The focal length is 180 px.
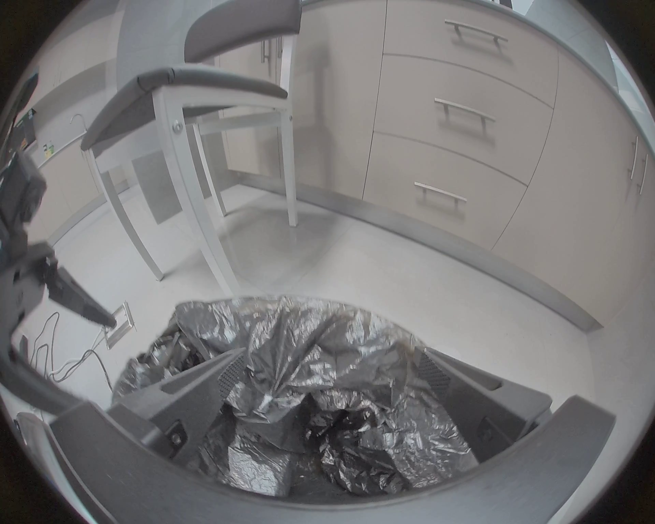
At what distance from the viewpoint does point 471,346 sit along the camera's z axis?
0.332 m

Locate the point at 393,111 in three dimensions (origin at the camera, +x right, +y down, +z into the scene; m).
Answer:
(0.176, -0.399, 0.365)

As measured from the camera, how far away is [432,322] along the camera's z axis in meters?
0.383

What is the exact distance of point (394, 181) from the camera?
1.601 feet

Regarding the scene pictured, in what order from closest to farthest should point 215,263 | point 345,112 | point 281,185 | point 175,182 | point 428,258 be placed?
1. point 175,182
2. point 215,263
3. point 345,112
4. point 428,258
5. point 281,185

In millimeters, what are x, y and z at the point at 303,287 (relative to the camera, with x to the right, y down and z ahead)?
(-61, 67, 447)

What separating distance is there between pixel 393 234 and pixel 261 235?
1.591 ft

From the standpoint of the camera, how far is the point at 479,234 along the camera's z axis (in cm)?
42.4

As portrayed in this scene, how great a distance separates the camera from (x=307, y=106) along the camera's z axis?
1.528ft

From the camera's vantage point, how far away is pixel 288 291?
1.440ft

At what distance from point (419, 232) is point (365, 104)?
0.455 m

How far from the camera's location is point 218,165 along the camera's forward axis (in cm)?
79.2

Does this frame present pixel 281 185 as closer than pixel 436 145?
No

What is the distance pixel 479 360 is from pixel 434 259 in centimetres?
35.0

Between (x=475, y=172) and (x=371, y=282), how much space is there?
0.412 meters

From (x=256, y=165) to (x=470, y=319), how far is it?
1.016 meters

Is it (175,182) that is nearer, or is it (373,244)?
(175,182)

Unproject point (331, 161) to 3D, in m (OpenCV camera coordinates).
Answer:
(0.016, -0.342, 0.554)

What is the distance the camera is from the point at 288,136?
424mm

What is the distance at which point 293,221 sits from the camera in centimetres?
63.4

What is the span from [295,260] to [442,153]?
507 mm

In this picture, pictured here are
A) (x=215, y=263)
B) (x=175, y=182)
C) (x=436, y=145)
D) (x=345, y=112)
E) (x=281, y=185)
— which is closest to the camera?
(x=175, y=182)

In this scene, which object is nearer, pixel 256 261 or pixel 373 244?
pixel 256 261
